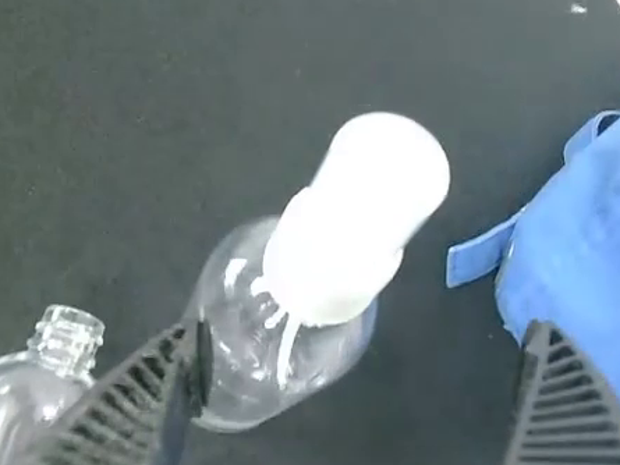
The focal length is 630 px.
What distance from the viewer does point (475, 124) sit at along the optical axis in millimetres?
315

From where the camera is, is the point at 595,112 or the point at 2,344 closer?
the point at 2,344

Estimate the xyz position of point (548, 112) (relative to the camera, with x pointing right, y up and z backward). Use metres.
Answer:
(0.123, 0.062, -0.333)

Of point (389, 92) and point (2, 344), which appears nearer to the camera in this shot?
point (2, 344)

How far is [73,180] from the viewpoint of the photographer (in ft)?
0.791

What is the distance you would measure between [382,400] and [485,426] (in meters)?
0.044

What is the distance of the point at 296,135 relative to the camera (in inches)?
11.03

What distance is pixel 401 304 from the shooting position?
10.13 inches

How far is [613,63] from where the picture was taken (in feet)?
1.182

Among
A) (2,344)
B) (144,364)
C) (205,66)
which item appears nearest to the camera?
(144,364)

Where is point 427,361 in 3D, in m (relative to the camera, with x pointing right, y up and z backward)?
(0.046, -0.051, -0.248)

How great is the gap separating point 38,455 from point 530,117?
0.296m

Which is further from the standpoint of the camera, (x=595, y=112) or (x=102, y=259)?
(x=595, y=112)

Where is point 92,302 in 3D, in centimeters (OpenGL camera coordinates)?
(-7.7, -2.5, -21.9)

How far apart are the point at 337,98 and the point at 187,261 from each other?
0.375ft

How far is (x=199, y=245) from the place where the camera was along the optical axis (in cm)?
24.0

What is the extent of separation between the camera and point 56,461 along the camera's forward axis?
0.090m

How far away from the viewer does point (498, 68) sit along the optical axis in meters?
0.335

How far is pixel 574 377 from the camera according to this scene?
10.8 cm

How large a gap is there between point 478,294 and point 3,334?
0.186 m

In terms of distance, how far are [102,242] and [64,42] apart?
0.317ft

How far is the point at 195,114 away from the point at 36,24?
0.255ft

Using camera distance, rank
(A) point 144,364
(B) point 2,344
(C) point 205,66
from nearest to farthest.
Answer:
(A) point 144,364 → (B) point 2,344 → (C) point 205,66
